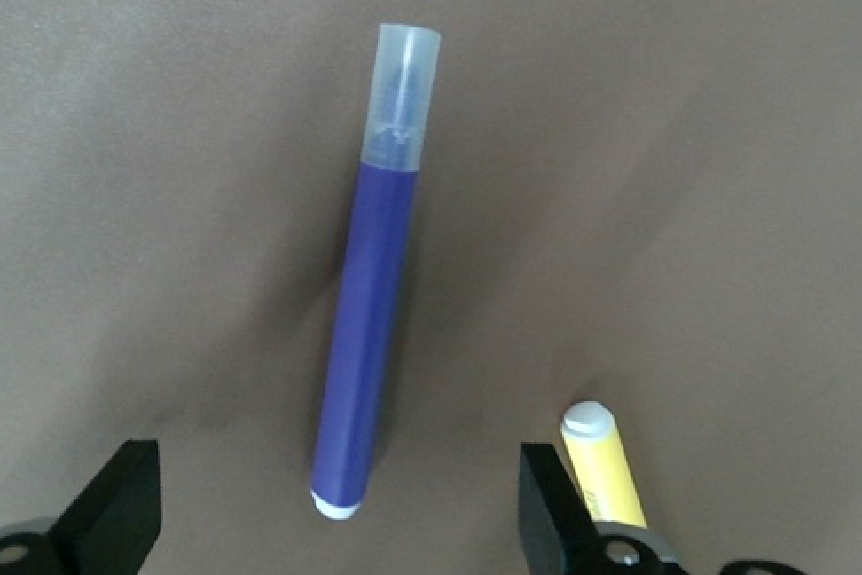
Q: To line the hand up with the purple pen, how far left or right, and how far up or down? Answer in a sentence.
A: I'd say 0.007 meters right and 0.035 meters up.
